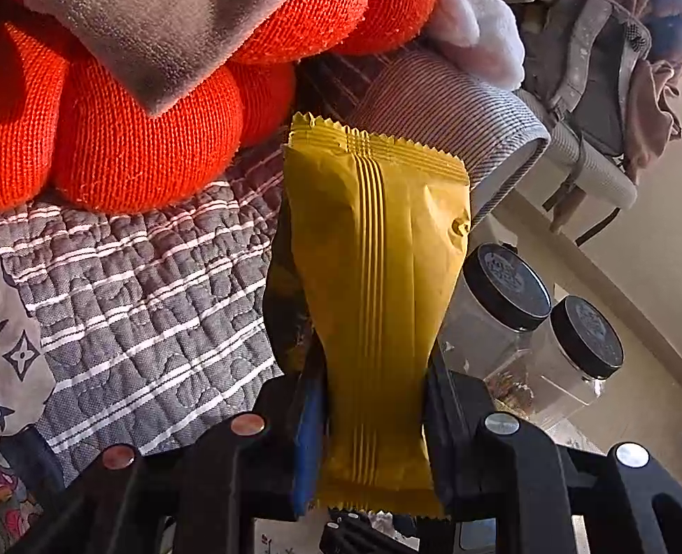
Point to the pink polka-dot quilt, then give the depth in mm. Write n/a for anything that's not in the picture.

n/a

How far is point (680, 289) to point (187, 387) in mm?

1900

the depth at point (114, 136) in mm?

182

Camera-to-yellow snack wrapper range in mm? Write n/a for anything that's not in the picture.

95

